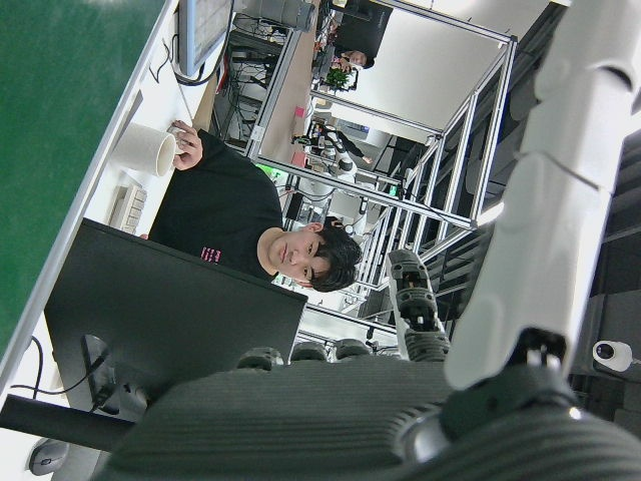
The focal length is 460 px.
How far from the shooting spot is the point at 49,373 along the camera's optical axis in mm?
736

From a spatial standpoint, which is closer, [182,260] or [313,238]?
[182,260]

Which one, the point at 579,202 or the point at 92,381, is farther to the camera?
the point at 92,381

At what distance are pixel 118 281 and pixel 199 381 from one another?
1.475 feet

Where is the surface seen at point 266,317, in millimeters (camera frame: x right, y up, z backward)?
(-60, -81, -511)

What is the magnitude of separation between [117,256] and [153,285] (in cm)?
4.9

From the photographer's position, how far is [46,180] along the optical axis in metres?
0.198

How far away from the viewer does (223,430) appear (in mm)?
102

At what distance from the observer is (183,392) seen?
0.383ft

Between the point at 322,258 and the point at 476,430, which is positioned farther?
the point at 322,258

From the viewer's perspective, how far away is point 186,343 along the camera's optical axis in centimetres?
56.1

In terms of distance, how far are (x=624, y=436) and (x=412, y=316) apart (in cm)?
14.9

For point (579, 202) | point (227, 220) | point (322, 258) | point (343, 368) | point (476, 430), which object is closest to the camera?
point (476, 430)

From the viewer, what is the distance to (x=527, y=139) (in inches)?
4.34

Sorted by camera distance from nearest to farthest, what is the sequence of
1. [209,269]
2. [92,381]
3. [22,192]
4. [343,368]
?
[343,368] → [22,192] → [209,269] → [92,381]

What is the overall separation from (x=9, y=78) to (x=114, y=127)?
0.305 ft

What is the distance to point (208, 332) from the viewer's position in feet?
1.775

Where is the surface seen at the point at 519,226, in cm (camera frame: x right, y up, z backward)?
(4.4, 0.4, -10.3)

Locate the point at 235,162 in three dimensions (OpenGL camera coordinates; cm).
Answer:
(-25.5, 24.1, -138.1)

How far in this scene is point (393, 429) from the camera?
0.101 metres

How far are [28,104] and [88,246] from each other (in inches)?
14.50

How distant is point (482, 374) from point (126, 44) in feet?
0.748

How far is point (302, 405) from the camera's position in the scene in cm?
11.1
